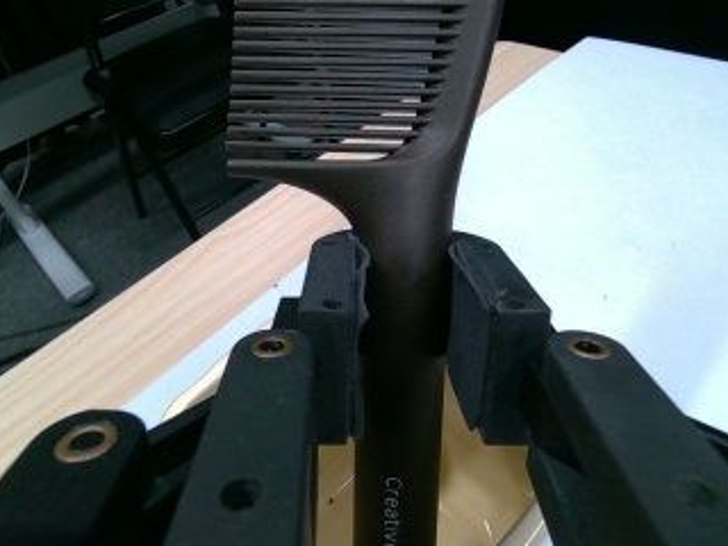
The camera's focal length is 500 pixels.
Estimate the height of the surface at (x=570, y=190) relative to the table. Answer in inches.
Its height is 0.0 in.
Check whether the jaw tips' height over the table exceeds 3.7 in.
yes
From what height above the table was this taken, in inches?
The camera is at 8.4 in.
